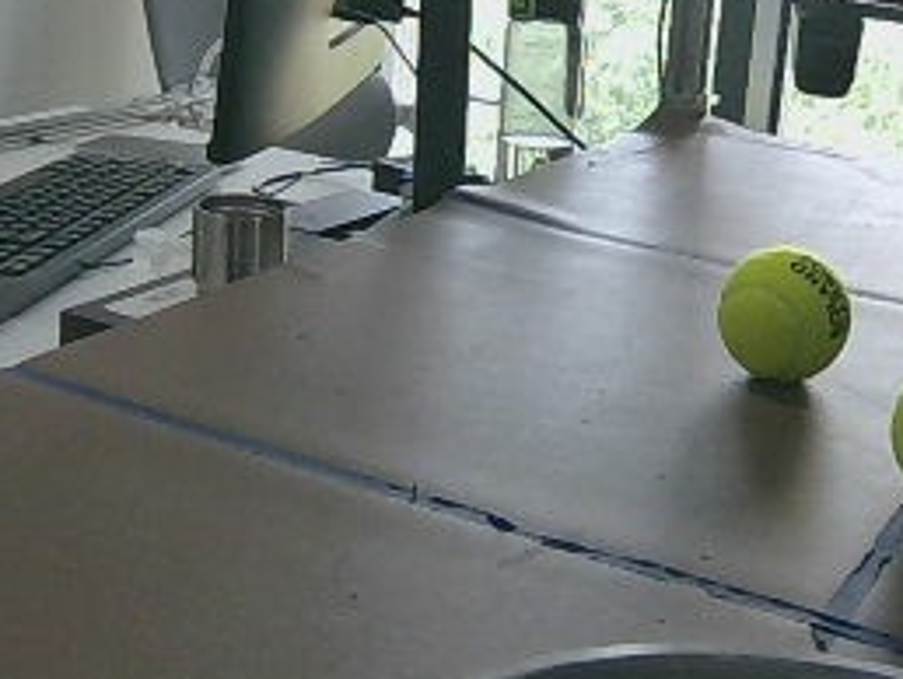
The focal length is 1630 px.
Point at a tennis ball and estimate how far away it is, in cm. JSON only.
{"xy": [785, 313], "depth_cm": 79.9}
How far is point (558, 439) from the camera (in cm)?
72.8
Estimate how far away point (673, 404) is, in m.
0.78
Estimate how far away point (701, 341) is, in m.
0.88
